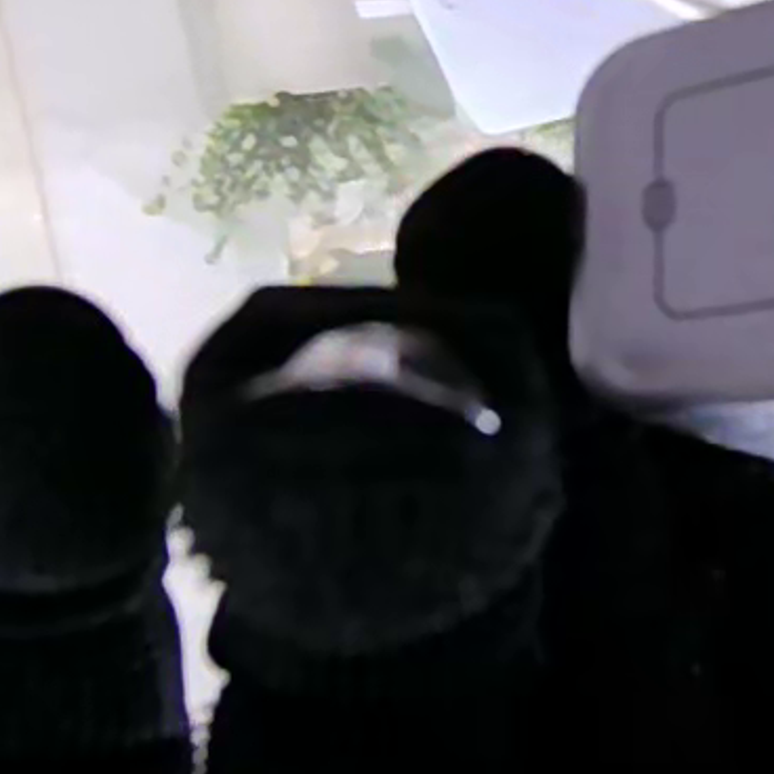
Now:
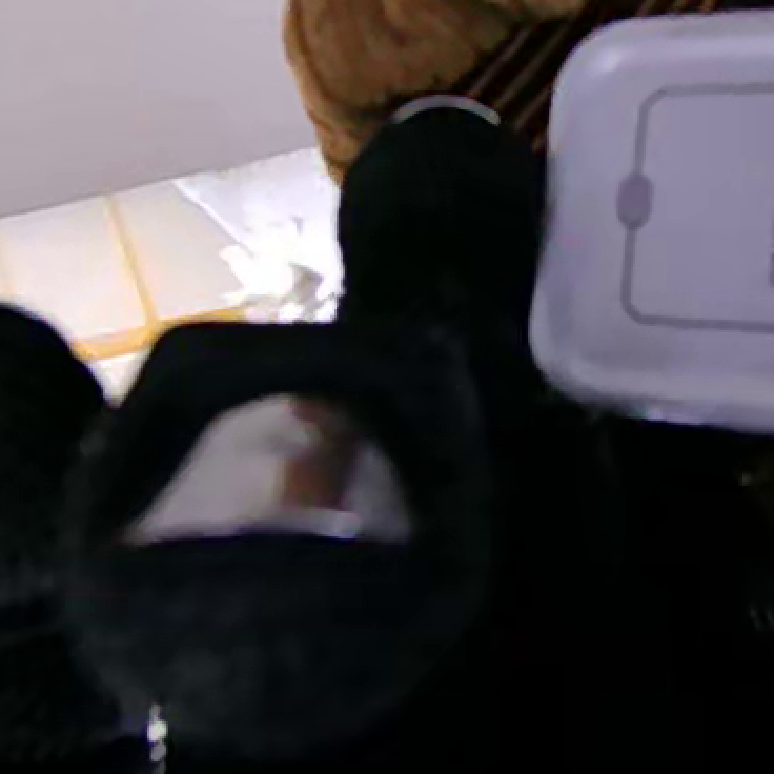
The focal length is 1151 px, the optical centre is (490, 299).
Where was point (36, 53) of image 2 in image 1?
out of view
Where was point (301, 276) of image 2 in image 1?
out of view
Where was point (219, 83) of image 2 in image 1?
out of view
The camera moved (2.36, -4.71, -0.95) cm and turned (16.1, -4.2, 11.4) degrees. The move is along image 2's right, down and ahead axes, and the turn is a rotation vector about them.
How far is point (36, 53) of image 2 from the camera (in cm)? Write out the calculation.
Same point in image 1: out of view, so can't triangulate
Depth ≈ 36.9 cm
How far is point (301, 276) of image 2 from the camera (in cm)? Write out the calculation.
Same point in image 1: out of view, so can't triangulate
Depth ≈ 53.6 cm
